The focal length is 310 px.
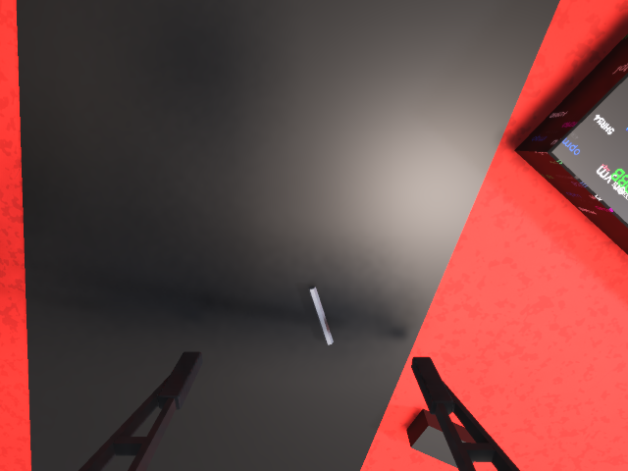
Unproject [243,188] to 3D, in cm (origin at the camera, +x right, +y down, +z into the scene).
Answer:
(-3.6, -2.4, 15.7)

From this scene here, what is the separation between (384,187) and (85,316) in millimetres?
189

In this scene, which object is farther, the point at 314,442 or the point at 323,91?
the point at 314,442

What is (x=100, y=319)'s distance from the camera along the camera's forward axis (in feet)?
0.611

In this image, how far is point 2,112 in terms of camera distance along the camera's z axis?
155mm

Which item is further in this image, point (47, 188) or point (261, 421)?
point (261, 421)

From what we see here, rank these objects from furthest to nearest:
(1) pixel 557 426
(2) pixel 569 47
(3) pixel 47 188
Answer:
(1) pixel 557 426, (3) pixel 47 188, (2) pixel 569 47

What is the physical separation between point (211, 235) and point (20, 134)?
0.353ft

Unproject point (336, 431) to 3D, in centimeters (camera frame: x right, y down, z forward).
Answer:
(1.4, 12.6, 20.0)

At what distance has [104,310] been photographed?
18.4 centimetres

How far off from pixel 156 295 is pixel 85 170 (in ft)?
0.249

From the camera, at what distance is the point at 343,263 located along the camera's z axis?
166mm

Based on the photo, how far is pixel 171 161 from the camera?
15.6cm

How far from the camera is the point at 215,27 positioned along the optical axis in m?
0.137

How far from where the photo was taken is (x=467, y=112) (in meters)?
0.140

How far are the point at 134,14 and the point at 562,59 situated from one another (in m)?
0.187

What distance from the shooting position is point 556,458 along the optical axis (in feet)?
0.644

